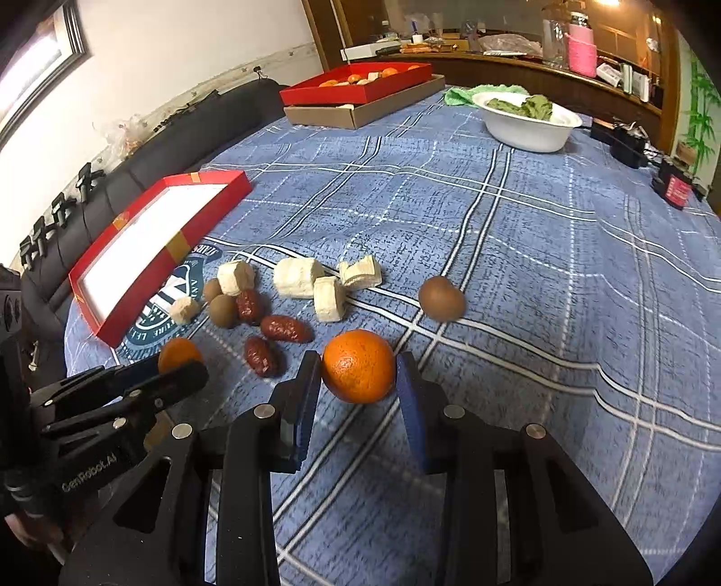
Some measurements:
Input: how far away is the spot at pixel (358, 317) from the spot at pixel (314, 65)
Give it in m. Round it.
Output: roughly 1.71 meters
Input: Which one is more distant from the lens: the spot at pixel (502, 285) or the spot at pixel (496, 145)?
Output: the spot at pixel (496, 145)
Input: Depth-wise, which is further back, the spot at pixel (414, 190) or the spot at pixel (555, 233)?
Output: the spot at pixel (414, 190)
